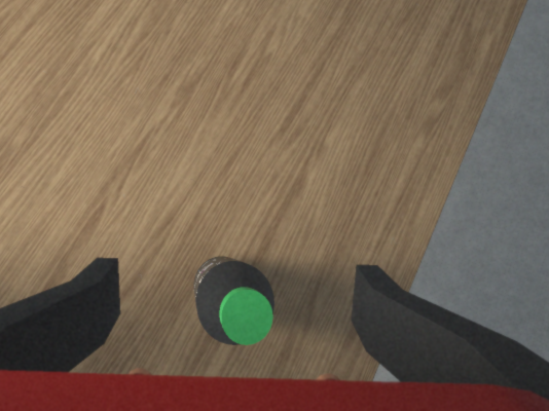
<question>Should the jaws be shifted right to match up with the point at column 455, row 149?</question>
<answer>yes</answer>
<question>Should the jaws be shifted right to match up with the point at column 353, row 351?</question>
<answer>yes</answer>
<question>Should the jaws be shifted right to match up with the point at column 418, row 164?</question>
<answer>yes</answer>
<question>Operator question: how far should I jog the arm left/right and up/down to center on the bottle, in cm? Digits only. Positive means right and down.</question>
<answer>[+0.0, +5.1]</answer>
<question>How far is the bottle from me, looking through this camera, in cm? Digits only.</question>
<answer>21.1</answer>
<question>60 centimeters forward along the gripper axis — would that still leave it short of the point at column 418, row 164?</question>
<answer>no</answer>
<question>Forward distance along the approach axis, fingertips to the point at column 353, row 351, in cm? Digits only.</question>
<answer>21.2</answer>
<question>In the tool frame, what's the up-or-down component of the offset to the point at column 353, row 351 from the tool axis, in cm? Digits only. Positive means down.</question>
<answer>+19.2</answer>
